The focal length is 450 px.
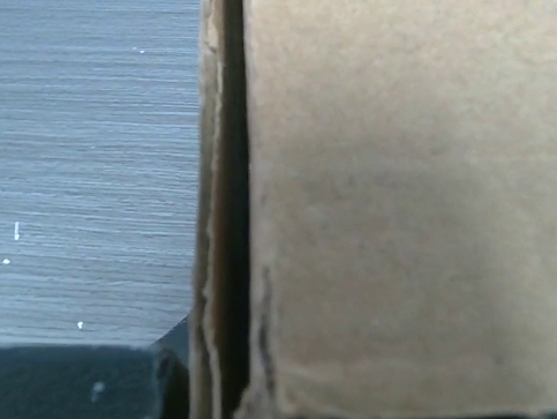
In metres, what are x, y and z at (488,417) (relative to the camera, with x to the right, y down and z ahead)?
(0.015, 0.014, 0.031)

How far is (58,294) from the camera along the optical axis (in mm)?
218

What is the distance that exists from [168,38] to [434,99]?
0.981ft

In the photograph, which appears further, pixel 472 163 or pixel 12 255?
pixel 12 255

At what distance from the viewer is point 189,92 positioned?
28.6 centimetres

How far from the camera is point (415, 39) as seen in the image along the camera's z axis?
0.05m

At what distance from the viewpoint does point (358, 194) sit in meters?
0.04

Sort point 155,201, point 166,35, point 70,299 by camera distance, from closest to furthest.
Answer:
1. point 70,299
2. point 155,201
3. point 166,35

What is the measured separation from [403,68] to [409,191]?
1.5 cm

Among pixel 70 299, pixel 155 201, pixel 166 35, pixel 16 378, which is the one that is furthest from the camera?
pixel 166 35

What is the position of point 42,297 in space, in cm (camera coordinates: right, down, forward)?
(-11.6, 4.3, 21.8)

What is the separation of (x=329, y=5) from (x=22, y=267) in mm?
225

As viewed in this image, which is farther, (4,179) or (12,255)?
(4,179)

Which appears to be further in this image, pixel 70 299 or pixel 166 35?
pixel 166 35

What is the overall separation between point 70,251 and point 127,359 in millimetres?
219

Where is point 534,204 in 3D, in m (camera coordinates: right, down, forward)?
(0.024, 0.000, 0.042)

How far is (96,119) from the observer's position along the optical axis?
0.28 metres

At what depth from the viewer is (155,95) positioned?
0.936ft

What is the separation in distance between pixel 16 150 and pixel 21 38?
10.1 centimetres

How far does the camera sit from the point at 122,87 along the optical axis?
28.9 centimetres

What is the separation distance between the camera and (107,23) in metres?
0.32

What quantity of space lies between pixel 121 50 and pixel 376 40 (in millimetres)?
295

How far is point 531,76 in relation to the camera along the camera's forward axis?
0.05 m
